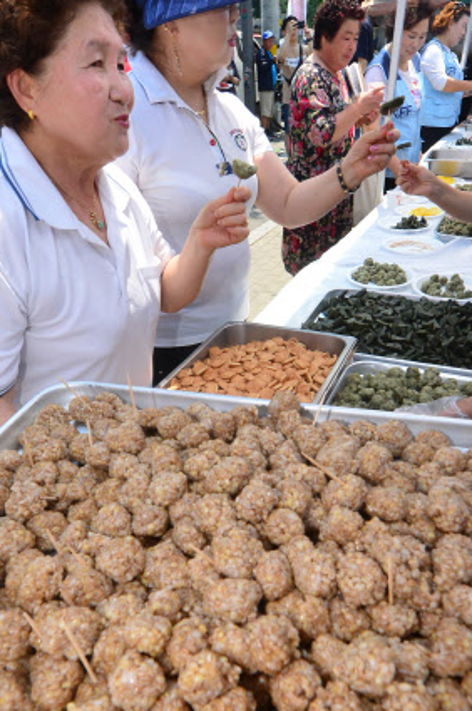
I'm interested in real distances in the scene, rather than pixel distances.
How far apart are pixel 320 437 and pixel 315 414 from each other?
253mm

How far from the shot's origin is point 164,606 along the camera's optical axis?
1253 millimetres

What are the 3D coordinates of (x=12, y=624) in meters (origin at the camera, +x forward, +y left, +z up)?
(1.26, 0.51, -0.62)

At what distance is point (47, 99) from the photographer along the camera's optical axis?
2.14 metres

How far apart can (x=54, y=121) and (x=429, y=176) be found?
3.04 m

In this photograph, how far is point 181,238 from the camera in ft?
11.0

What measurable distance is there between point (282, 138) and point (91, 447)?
1797cm

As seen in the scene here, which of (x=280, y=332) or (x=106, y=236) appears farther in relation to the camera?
(x=280, y=332)

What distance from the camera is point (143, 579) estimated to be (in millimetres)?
1383

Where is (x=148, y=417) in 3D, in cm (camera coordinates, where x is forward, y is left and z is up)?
(199, 30, -23)

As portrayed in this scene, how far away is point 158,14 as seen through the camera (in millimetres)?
2836

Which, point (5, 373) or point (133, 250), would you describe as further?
point (133, 250)

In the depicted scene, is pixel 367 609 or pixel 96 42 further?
pixel 96 42

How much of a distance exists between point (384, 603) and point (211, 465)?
66cm

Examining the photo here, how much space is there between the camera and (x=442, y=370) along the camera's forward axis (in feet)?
9.81

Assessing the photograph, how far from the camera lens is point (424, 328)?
11.7 ft

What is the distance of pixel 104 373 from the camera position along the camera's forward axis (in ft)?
8.26

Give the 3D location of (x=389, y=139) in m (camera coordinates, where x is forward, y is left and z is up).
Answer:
(3.51, -0.94, 1.28)

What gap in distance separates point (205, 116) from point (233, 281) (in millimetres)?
885

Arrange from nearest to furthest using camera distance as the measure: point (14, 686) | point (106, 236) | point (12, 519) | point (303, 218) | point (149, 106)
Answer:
1. point (14, 686)
2. point (12, 519)
3. point (106, 236)
4. point (149, 106)
5. point (303, 218)

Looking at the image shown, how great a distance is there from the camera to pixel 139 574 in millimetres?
1398

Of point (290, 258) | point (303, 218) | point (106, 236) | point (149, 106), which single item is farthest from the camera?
point (290, 258)

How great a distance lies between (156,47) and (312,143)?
2964 millimetres
